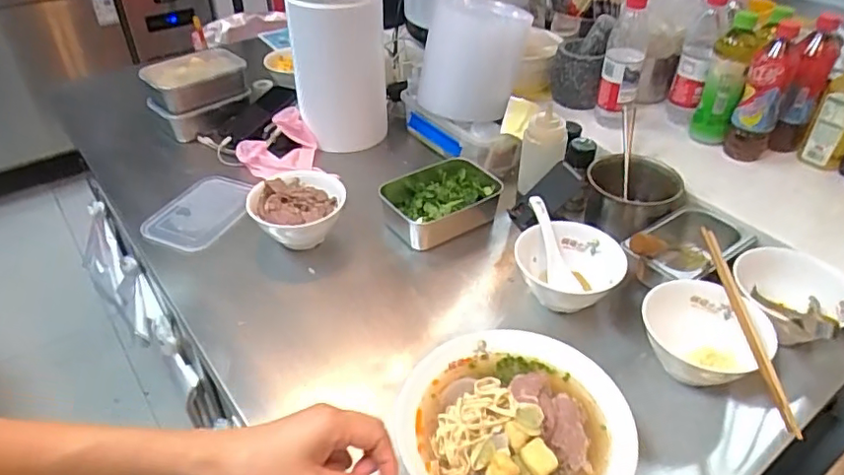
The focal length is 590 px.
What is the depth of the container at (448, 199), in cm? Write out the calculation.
Opposite edges: (386, 225), (500, 180)
Real size: about 19.6 cm
Size in pixels = sqrt((500 - 386)^2 + (225 - 180)^2) = 123 px
Distance from the camera = focal length * real size / size in pixels = 590 * 19.6 / 123 = 94.0 cm
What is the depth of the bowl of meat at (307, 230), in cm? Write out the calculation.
Opposite edges: (245, 206), (344, 206)
Real size: about 15.3 cm
Size in pixels = 344 - 245 = 99 px
Distance from the camera = focal length * real size / size in pixels = 590 * 15.3 / 99 = 91.2 cm
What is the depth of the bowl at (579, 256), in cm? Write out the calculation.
Opposite edges: (516, 263), (627, 263)
Real size: about 15.5 cm
Size in pixels = 627 - 516 = 111 px
Distance from the camera = focal length * real size / size in pixels = 590 * 15.5 / 111 = 82.4 cm
